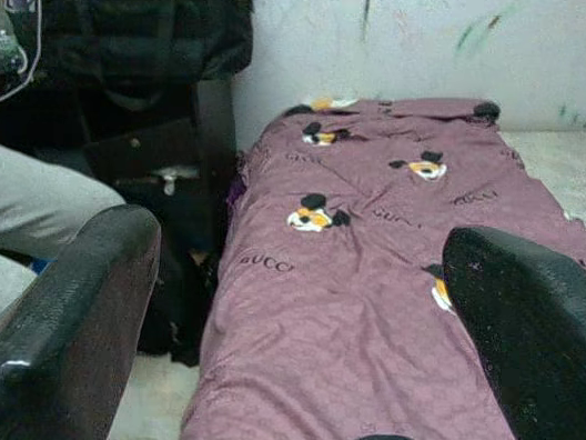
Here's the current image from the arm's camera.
The spot at pixel [77, 1] is at a depth of 908 millimeters.
The photo places the spot at pixel [574, 436] at a depth of 64 millimeters.
Taking depth into account, the spot at pixel [334, 160] and the spot at pixel [204, 197] are 350 millimeters apart.
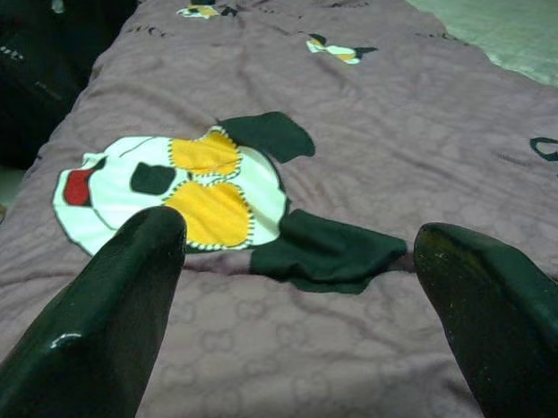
The spot at pixel [67, 248] is at a depth of 245 millimeters.
The photo places the spot at pixel [263, 20] at a depth of 704 millimeters.
Taking depth into account, the spot at pixel [104, 185] and the spot at pixel [304, 112] are 229 millimeters apart.
